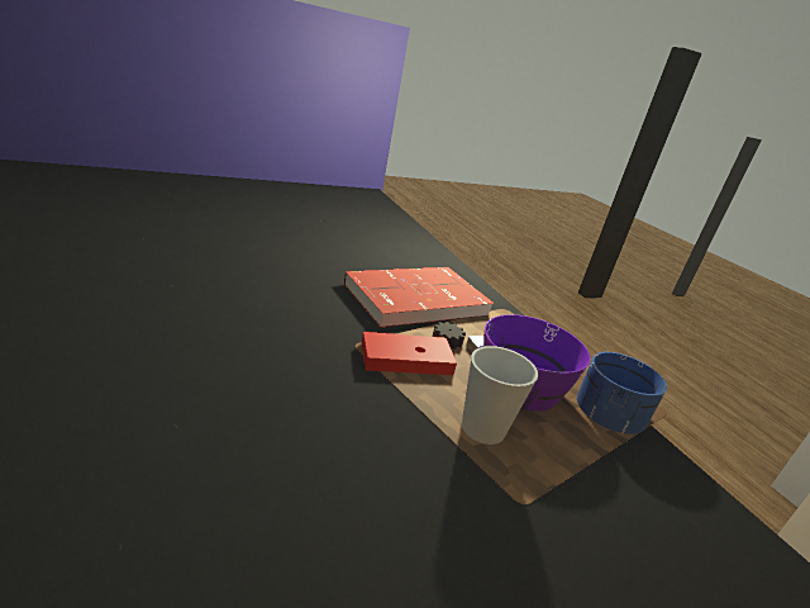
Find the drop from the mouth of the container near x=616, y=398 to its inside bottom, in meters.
0.065
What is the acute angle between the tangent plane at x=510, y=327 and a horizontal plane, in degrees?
79
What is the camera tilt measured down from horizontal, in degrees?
26
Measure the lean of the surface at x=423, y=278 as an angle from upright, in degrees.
90
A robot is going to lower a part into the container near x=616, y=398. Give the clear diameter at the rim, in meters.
0.096
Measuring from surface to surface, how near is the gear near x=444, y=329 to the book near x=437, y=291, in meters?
0.034
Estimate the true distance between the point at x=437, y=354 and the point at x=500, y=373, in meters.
0.124
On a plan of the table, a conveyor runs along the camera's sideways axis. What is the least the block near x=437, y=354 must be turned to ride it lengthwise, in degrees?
10
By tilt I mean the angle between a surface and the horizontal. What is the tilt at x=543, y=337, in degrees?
78
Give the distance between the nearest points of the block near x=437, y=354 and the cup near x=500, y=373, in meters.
0.081
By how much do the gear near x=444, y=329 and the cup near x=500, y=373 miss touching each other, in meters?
0.152
